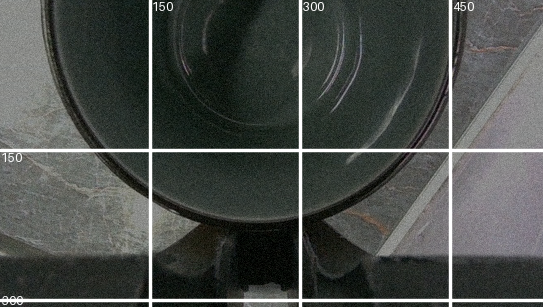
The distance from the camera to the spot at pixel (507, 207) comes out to 8.3in.
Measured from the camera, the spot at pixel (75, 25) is 3.1in away.
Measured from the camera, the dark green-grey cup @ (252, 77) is 6.0in away.
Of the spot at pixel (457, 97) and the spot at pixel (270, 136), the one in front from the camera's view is the spot at pixel (270, 136).
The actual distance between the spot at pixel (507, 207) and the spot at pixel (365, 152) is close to 6.5in.
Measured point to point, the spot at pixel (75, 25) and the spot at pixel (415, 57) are 3.3in apart.
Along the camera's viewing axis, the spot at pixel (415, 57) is 3.7in out.
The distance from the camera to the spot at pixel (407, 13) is 3.8in.
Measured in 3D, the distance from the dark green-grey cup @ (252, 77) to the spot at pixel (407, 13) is 2.8in.
